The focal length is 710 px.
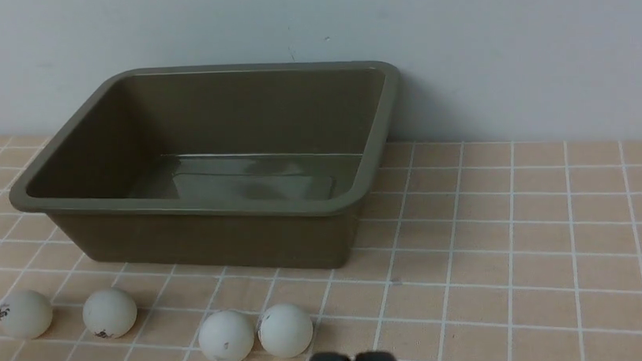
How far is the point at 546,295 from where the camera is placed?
53.1 centimetres

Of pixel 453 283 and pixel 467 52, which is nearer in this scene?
pixel 453 283

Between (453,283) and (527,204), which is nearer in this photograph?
(453,283)

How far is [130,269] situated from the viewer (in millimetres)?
642

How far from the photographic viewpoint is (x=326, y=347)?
52.7cm

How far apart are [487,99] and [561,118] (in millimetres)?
71

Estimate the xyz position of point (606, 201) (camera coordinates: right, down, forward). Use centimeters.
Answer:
(24.1, 1.8, 60.4)

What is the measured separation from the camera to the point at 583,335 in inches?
19.45

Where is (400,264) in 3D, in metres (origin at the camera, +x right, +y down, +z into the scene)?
(0.066, 0.069, 0.587)

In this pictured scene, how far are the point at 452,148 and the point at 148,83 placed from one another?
1.025 ft

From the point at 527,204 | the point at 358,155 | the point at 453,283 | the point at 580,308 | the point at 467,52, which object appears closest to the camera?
the point at 580,308

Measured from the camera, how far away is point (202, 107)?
73.7 centimetres

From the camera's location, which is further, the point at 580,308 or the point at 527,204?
the point at 527,204

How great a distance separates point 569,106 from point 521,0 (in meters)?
0.114

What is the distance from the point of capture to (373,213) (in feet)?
2.121

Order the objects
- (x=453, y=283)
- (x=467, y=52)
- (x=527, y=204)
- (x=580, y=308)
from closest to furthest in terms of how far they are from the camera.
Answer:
(x=580, y=308) < (x=453, y=283) < (x=527, y=204) < (x=467, y=52)

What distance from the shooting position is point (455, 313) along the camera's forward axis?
532mm

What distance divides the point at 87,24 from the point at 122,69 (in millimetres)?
56

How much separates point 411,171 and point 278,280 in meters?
0.180

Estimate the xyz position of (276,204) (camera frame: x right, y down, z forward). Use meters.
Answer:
(-0.033, 0.018, 0.534)

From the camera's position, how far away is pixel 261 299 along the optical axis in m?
0.580

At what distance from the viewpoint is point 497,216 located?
2.011ft

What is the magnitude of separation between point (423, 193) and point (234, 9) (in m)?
0.251
